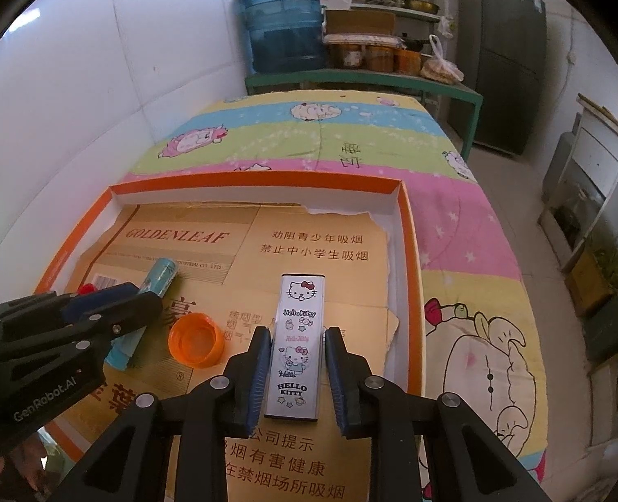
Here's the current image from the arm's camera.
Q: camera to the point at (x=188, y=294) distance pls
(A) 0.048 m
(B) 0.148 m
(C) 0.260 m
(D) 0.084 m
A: B
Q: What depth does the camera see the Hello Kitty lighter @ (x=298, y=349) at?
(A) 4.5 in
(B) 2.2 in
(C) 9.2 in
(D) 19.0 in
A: A
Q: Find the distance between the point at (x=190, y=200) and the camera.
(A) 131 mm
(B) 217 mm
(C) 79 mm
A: B
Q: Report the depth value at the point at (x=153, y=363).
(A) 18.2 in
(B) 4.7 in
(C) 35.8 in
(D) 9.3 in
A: B
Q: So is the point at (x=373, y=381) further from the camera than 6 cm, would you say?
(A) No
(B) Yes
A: B
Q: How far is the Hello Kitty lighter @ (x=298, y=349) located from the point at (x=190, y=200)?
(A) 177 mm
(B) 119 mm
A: A
